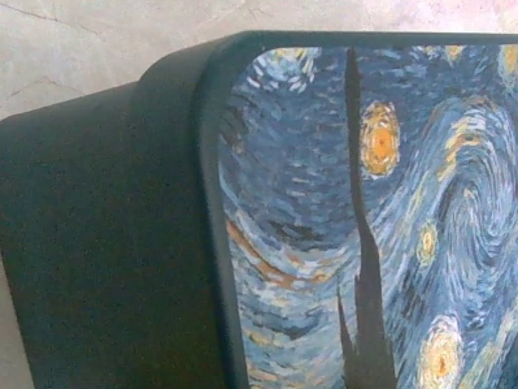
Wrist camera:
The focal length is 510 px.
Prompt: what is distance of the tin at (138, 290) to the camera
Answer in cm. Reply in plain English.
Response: It's about 7.1 cm away.

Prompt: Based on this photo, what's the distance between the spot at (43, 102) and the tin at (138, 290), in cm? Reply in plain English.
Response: Around 6.9 cm.

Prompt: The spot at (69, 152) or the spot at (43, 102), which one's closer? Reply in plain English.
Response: The spot at (69, 152) is in front.

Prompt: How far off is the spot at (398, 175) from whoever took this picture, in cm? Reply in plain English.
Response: 9.1 cm from the camera.

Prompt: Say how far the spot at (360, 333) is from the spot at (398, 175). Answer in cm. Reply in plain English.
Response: Approximately 2.8 cm.

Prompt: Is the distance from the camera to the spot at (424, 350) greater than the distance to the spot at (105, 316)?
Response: yes

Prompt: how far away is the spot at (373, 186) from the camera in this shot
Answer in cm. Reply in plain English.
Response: I'd say 8.5 cm.

